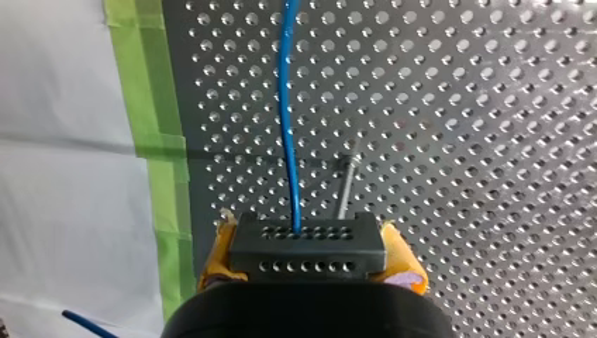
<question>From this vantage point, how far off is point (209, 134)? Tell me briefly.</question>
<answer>Approximately 381 millimetres.</answer>
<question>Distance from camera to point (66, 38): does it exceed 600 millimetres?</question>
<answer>No.</answer>
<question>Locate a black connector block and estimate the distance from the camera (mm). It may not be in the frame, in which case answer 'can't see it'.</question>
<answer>(307, 245), 113 millimetres</answer>
